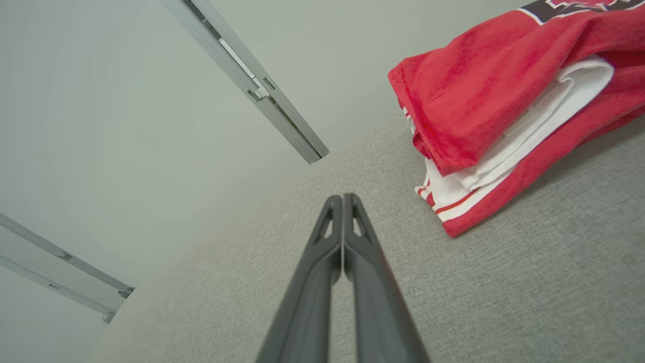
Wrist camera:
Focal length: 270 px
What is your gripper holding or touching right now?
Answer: My gripper isn't holding anything.
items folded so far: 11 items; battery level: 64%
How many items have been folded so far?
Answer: So far, 11 items have been folded.
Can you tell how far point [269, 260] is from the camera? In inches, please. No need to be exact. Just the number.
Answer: 13
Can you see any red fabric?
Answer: Yes, I can.
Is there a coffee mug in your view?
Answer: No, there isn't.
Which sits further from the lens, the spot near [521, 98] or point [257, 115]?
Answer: point [257, 115]
